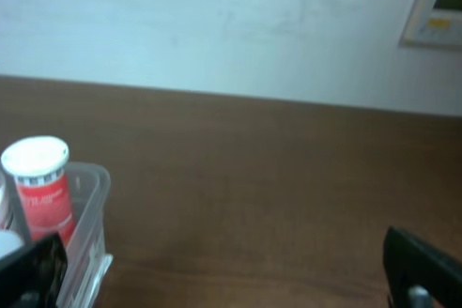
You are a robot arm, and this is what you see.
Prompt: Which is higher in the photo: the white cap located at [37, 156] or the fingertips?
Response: the white cap located at [37, 156]

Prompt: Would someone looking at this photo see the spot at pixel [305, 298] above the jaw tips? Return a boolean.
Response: false

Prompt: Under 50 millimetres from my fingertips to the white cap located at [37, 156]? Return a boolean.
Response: false

